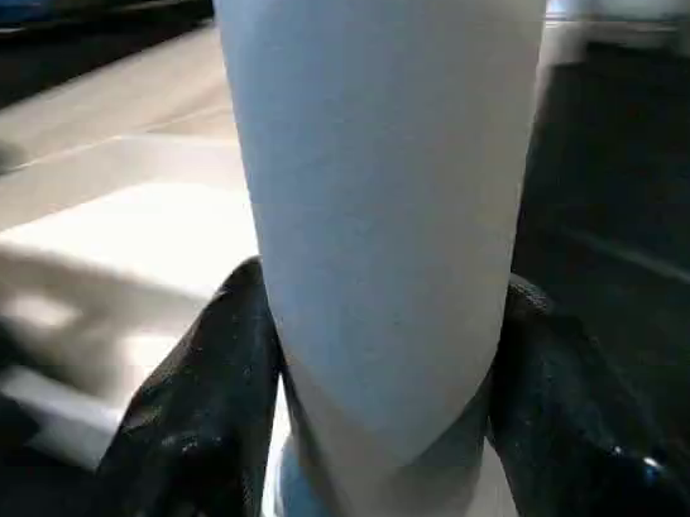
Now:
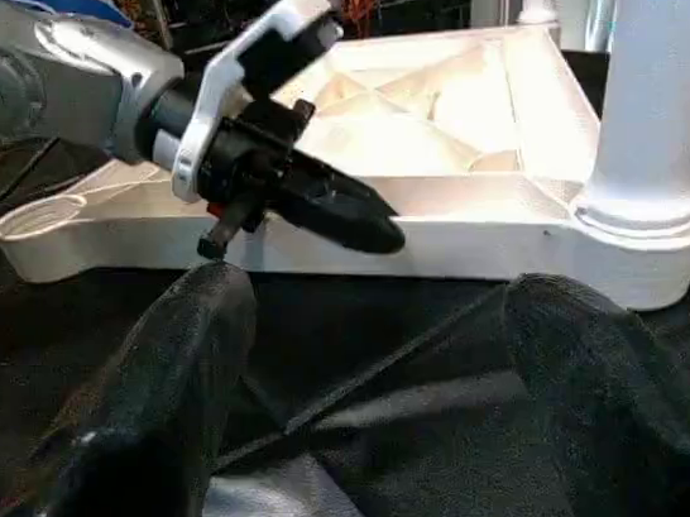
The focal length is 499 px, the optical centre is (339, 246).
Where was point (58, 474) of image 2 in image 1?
on the gripper
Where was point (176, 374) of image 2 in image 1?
on the gripper
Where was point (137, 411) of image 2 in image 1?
on the gripper
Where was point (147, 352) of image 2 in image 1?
on the gripper
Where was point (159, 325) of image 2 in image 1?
on the gripper
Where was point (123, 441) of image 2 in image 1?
on the gripper
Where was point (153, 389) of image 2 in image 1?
on the gripper
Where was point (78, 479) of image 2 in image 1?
on the gripper
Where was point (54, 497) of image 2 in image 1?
on the gripper
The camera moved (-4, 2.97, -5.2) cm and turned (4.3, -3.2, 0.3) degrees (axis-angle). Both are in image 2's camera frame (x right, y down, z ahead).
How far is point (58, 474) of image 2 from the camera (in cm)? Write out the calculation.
Match in image 1: it moves with the camera, so can't triangulate
Depth by eye: about 5.5 cm
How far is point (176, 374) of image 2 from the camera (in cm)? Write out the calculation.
Match in image 1: it moves with the camera, so can't triangulate
Depth by eye: about 6.7 cm
